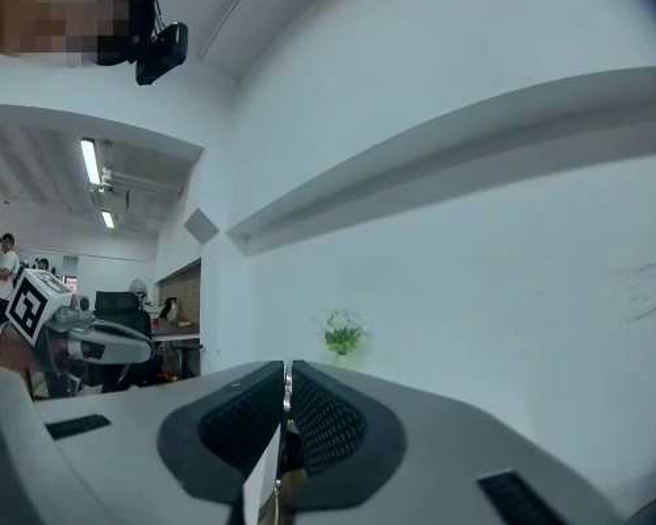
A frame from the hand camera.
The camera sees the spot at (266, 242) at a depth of 108.0 cm.
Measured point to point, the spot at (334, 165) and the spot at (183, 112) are 139.5 cm apart.
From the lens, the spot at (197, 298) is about 194.1 cm away.
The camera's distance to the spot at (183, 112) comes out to 102.0 cm.
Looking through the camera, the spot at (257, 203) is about 89.4 cm away.
